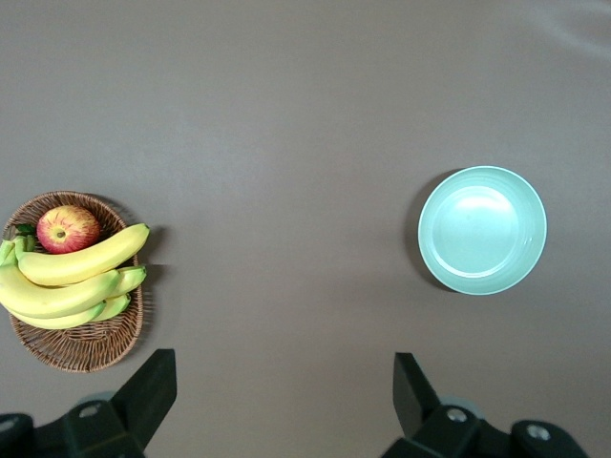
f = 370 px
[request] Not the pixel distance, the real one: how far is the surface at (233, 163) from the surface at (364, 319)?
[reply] 32.2 centimetres.
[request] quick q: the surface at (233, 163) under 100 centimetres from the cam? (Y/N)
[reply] Y.
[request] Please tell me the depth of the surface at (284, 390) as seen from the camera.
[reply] 60.8 centimetres.
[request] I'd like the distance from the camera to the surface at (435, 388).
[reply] 61.0 centimetres.
